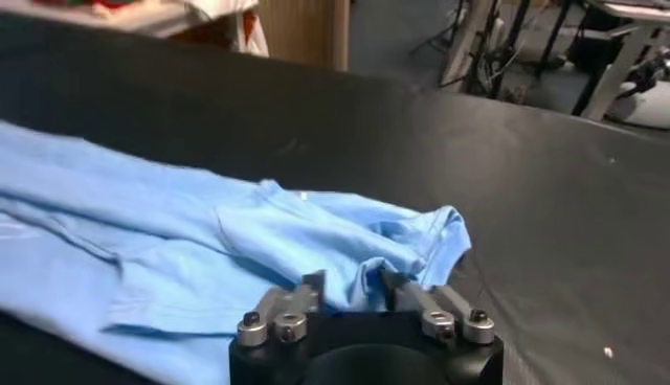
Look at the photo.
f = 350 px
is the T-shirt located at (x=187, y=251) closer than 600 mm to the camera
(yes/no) yes
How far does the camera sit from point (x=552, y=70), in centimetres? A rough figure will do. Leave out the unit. 303
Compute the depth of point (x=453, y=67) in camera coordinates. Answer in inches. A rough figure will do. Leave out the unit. 92
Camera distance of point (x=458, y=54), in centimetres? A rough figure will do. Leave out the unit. 229
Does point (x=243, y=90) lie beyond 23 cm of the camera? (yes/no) yes
